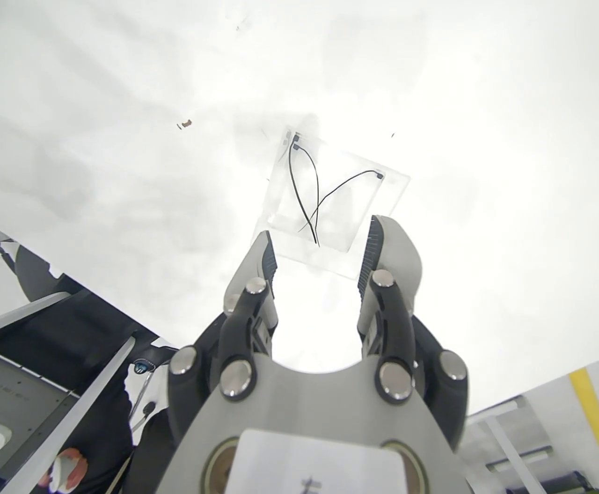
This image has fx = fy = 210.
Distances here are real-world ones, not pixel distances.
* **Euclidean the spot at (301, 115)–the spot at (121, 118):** 143 millimeters.
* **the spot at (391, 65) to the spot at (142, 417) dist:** 2209 millimeters.
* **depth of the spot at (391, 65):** 153 millimeters.
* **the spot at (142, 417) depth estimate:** 1388 millimeters.
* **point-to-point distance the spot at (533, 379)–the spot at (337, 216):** 356 millimeters.
